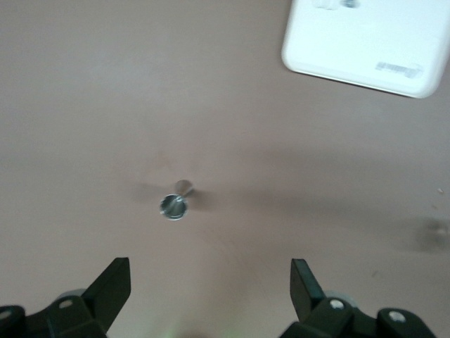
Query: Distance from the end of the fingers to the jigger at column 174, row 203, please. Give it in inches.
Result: Approximately 13.2 inches
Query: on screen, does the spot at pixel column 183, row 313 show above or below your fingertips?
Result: Below
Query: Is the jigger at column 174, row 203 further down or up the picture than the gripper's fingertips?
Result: Up
